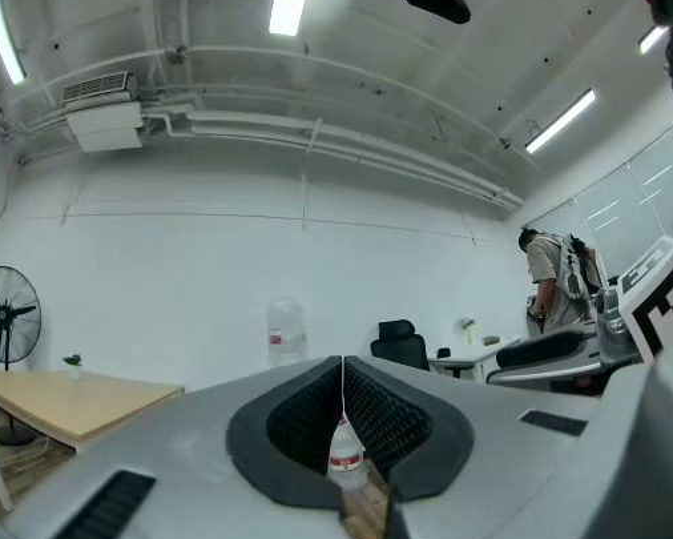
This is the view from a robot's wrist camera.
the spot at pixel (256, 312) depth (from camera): 1397 millimetres
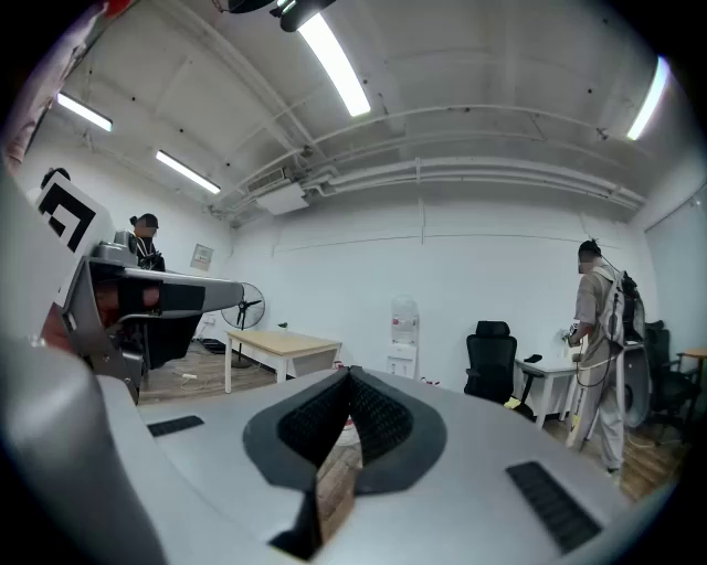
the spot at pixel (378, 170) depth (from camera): 1638 millimetres
